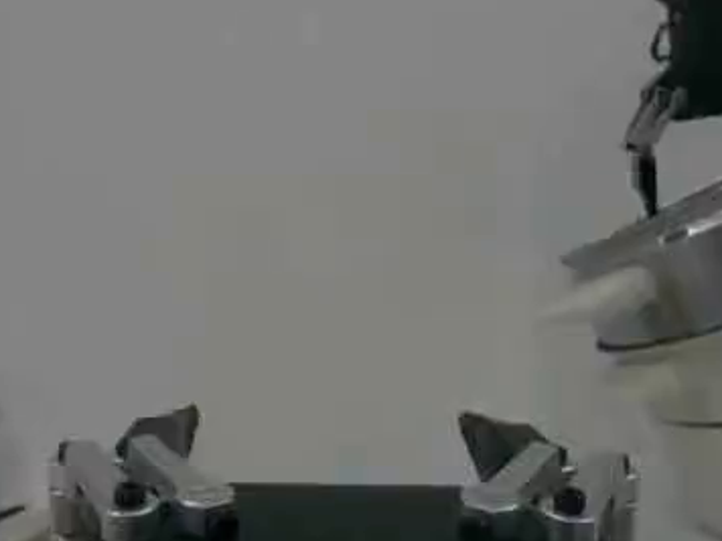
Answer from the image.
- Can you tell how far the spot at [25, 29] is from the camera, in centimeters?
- 68 cm
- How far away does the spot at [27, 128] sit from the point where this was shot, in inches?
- 27 in
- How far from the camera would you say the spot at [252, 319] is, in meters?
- 0.70 m
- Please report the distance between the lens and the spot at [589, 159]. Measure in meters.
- 0.73 m
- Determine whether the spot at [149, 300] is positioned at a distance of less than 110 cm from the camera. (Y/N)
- Y
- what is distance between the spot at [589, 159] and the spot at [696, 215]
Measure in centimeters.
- 36 cm
